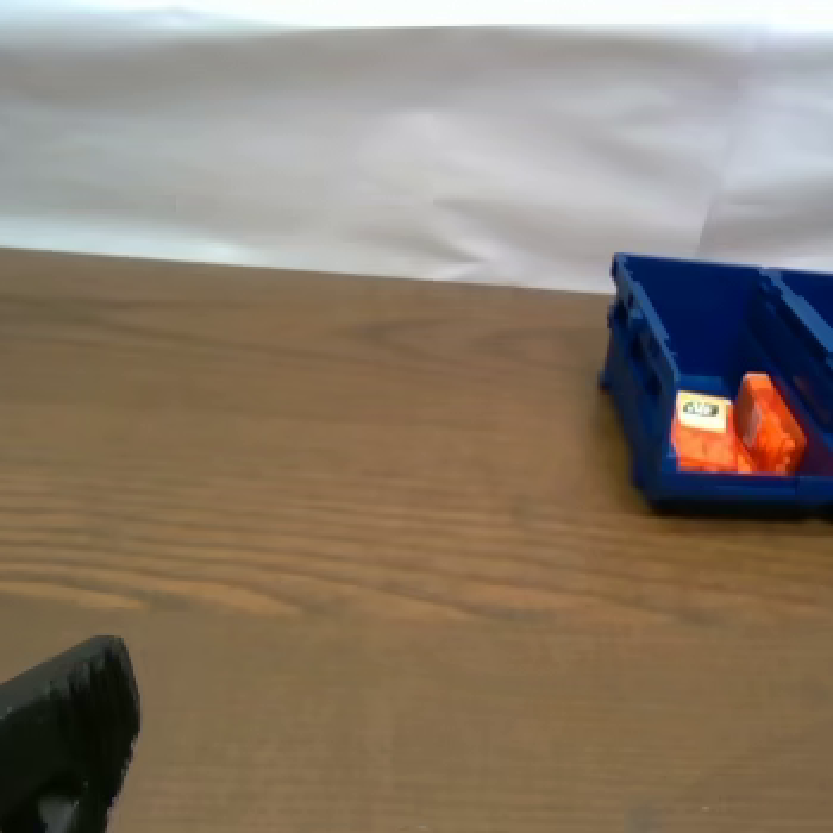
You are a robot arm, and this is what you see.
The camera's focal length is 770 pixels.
Forward gap along the tool axis between gripper tips and the orange box at [772, 436]? Use centimeters.
Approximately 28.1 cm.
how far left or right do the fingers have to go to be in line with the orange box at [772, 436]
Use centimeters.
12.4 cm to the right.
